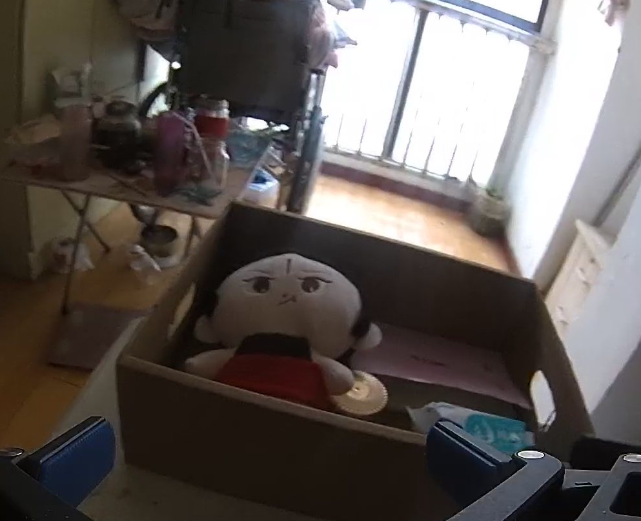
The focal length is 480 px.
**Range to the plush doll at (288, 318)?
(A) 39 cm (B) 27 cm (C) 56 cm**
A

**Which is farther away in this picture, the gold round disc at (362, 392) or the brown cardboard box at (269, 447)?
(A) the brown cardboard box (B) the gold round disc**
B

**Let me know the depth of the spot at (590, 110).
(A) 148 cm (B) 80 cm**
A

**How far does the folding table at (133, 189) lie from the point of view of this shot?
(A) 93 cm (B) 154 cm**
A

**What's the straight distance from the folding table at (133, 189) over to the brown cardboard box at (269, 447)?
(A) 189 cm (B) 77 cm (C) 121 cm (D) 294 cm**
B

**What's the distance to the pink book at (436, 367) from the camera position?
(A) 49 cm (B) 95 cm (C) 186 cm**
A

